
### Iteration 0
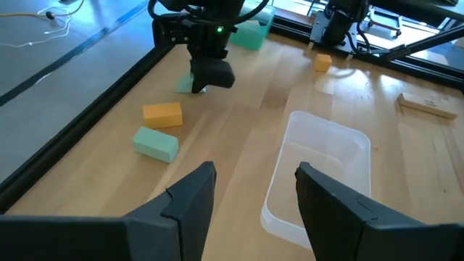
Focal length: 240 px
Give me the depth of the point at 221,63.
It's roughly 386 mm from the lens.
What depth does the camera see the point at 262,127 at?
Looks like 442 mm.

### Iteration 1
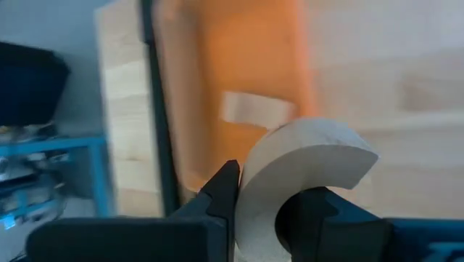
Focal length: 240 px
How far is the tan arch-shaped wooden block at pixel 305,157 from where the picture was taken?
That's 72 mm.
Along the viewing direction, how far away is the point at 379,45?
Depth: 200 mm.
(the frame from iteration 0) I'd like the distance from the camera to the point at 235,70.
It's roughly 545 mm from the lens.

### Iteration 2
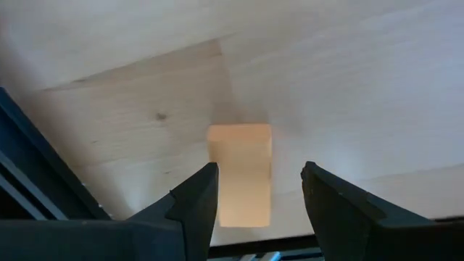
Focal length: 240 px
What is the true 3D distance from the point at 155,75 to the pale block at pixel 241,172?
Estimated: 64 mm.
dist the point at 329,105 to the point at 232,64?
Best guess: 55 mm.

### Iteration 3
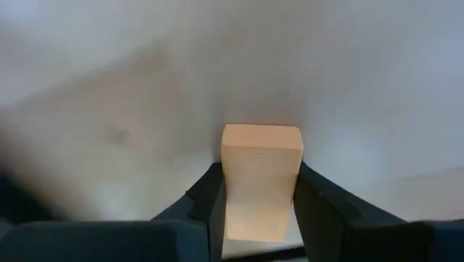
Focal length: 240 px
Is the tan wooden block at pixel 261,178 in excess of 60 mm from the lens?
yes
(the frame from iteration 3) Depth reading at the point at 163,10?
Estimated at 82 mm.

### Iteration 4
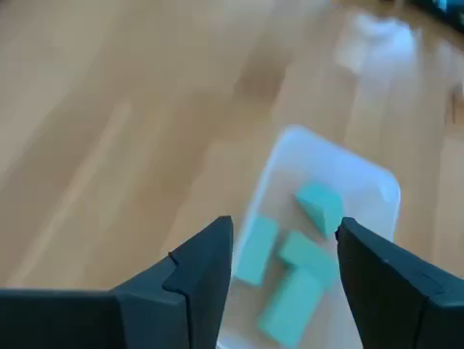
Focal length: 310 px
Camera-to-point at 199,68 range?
Looks like 357 mm.
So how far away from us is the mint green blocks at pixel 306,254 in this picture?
Its depth is about 298 mm.

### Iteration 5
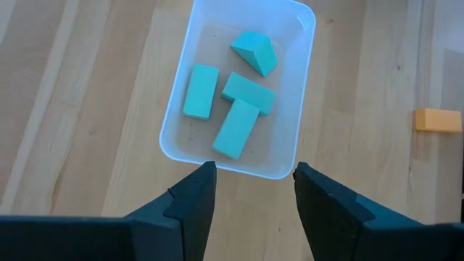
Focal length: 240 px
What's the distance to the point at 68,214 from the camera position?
It's roughly 245 mm from the lens.
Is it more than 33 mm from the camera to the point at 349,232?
yes
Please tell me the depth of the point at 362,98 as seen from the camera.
I'd say 330 mm.
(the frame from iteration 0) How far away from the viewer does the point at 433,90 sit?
It's 609 mm away.
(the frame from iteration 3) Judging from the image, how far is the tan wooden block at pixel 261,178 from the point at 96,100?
Looks like 82 mm.
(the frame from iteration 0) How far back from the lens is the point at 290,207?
About 346 mm.
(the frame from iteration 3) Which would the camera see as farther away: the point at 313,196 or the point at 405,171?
Farther: the point at 405,171
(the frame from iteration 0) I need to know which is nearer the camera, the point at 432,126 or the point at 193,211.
The point at 193,211 is nearer.
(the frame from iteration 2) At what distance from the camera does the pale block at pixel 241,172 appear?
116 mm, roughly.
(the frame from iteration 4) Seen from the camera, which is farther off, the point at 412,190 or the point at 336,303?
The point at 412,190 is further.
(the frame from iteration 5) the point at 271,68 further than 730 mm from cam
no
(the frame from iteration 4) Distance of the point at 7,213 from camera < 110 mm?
no
